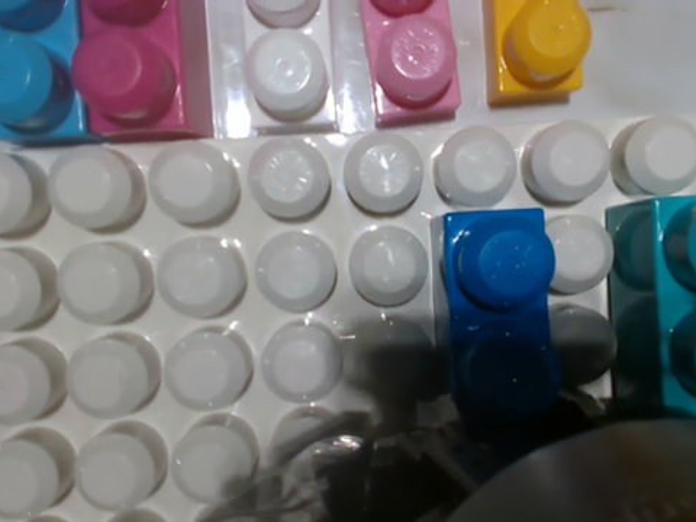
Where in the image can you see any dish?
No dish in view, so I can't say.

What depth would a depth sensor at the camera report for point [386, 422] (cm)?
I'd estimate 23.2 cm.

Given the blue brick at [498, 313] and point [548, 147], return the one closer to the camera.
It looks like the blue brick at [498, 313] is nearer.

